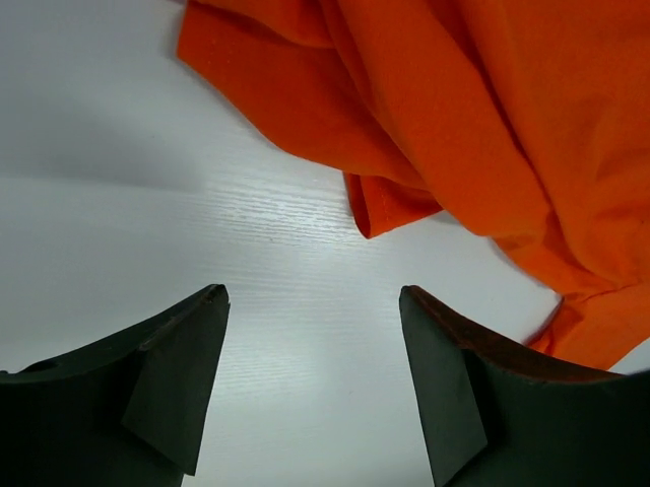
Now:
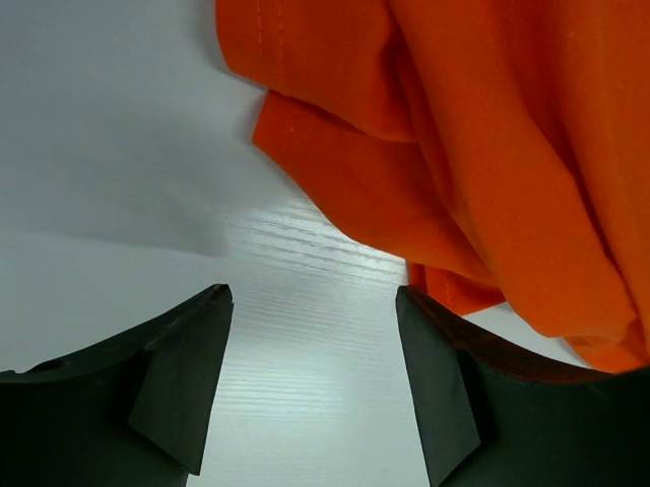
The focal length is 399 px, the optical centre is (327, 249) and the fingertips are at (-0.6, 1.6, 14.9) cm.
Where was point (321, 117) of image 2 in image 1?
[241, 27]
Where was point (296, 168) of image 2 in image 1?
[223, 80]
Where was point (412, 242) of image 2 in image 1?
[343, 151]
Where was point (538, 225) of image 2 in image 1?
[454, 121]
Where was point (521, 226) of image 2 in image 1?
[438, 122]
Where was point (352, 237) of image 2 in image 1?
[287, 151]
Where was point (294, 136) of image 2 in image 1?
[217, 48]
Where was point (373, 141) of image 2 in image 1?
[293, 50]
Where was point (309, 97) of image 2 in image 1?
[226, 5]
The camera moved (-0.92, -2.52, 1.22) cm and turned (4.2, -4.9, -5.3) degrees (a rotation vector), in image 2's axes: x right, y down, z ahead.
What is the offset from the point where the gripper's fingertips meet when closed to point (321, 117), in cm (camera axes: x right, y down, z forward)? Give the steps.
Match in image 1: (241, 27)
Lens distortion: small
Without the rotation = (241, 27) rotated by (-4.2, 4.9, 5.3) degrees = (297, 61)
Disparity in y = 61 − 117 = -56 px
Pixels from centre = 61 − 249 = -188 px
Depth = (focal length × move down − pixels from centre × move ahead) / disparity = (399 × (-2.52) − (-188) × 1.22) / (-56) = (-1005.48 − (-229.36)) / (-56) = -776.12 / (-56) = 13.9 cm
Right of the camera = (x − centre x) × depth / focal length = (321 − 327) × 13.9 / 399 = -0.2 cm
Down from the camera = (y − centre y) × depth / focal length = (117 − 249) × 13.9 / 399 = -4.6 cm
From the fingertips = (right, down, depth) − fingertips = (-0.2, -4.6, 13.9) − (-0.6, 1.6, 14.9) = (0.4, -6.2, -1.0) cm
Between the fingers? no
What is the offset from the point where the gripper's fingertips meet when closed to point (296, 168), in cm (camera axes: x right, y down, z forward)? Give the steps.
Match in image 1: (223, 80)
Lens distortion: small
Without the rotation = (223, 80) rotated by (-4.2, 4.9, 5.3) degrees = (275, 109)
Disparity in y = 109 − 168 = -59 px
Pixels from centre = 109 − 249 = -140 px
Depth = (focal length × move down − pixels from centre × move ahead) / disparity = (399 × (-2.52) − (-140) × 1.22) / (-59) = (-1005.48 − (-170.8)) / (-59) = -834.68 / (-59) = 14.1 cm
Right of the camera = (x − centre x) × depth / focal length = (296 − 327) × 14.1 / 399 = -1.1 cm
Down from the camera = (y − centre y) × depth / focal length = (168 − 249) × 14.1 / 399 = -2.9 cm
From the fingertips = (right, down, depth) − fingertips = (-1.1, -2.9, 14.1) − (-0.6, 1.6, 14.9) = (-0.5, -4.5, -0.8) cm
Between the fingers? no
